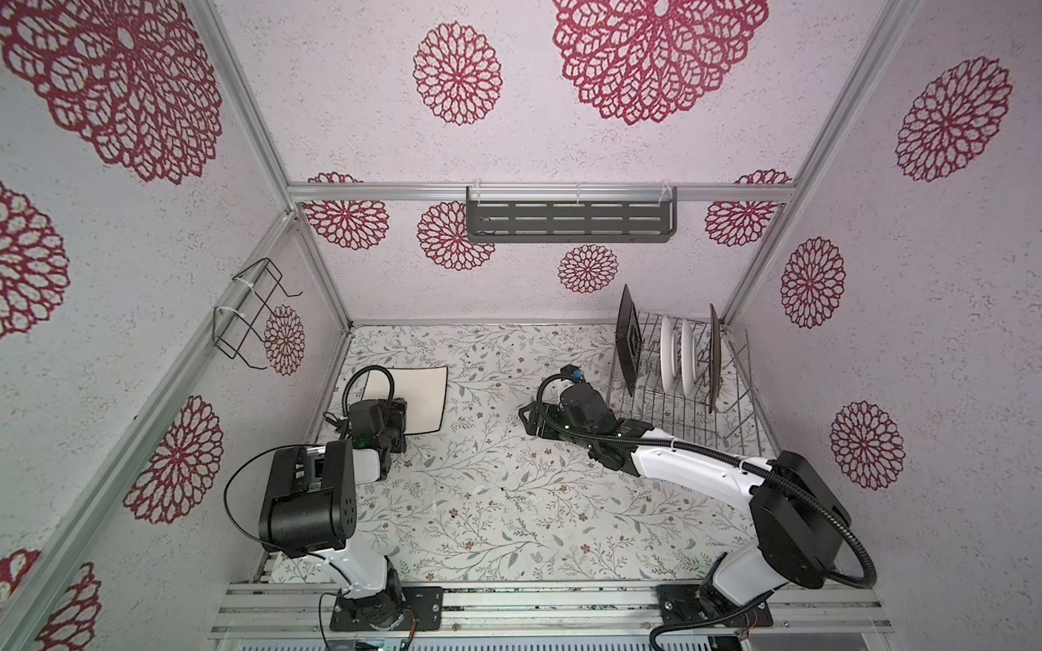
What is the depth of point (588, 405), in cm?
64.3
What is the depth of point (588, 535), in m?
0.847
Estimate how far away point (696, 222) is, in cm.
103.4
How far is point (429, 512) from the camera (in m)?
0.879
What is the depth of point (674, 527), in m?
0.859
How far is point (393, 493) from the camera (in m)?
0.904
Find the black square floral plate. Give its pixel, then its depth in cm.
(628, 337), 92.9 cm
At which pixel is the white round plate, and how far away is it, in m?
(668, 340), 0.982 m
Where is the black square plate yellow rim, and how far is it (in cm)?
(716, 337), 93.1 cm
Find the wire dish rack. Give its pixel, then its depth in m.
(697, 381), 1.013 m
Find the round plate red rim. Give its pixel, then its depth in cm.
(688, 342), 98.2 cm
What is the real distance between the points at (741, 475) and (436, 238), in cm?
87.9
